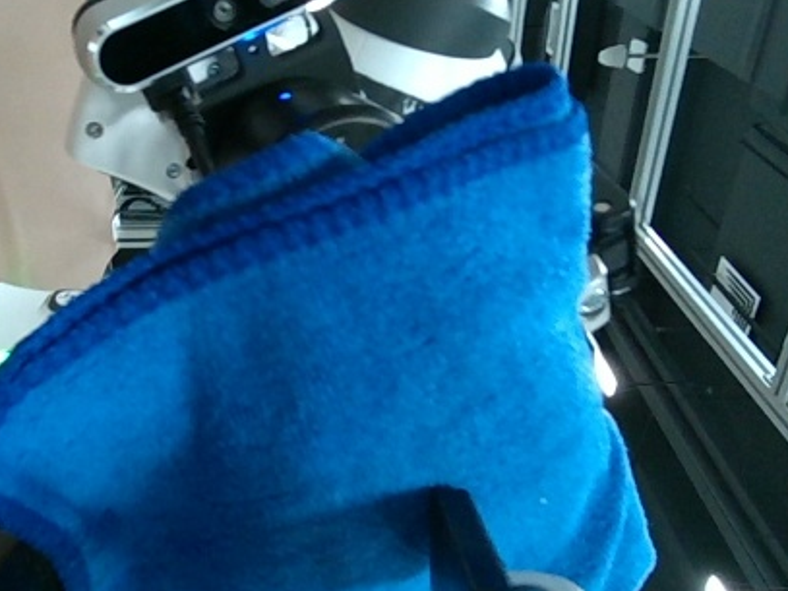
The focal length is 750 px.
The side of the gripper that the towel seen at <343, 334> is on is the right.
To aim directly at the towel seen at <343, 334>, the end effector must shift, in its own camera frame, up.
